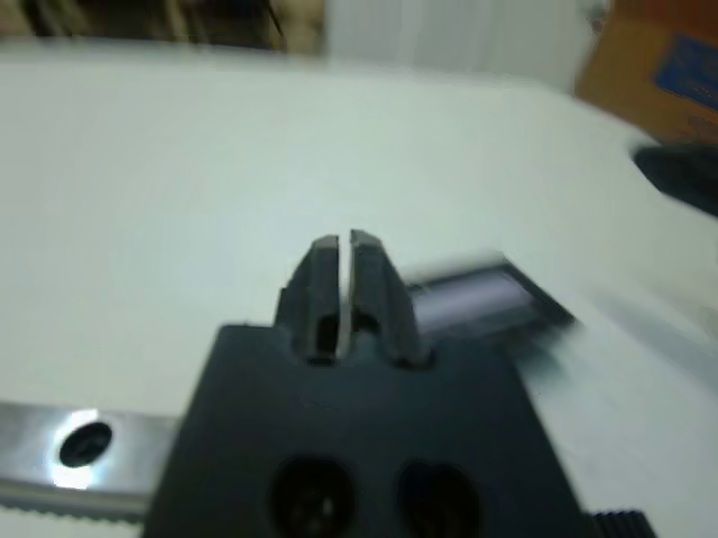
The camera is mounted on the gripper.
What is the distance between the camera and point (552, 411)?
5.9 inches
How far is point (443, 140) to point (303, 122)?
7.1 inches
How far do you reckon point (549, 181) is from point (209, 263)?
14.6 inches
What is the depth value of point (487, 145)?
17.3 inches
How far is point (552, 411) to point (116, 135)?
15.4 inches
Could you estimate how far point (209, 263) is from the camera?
7.7 inches
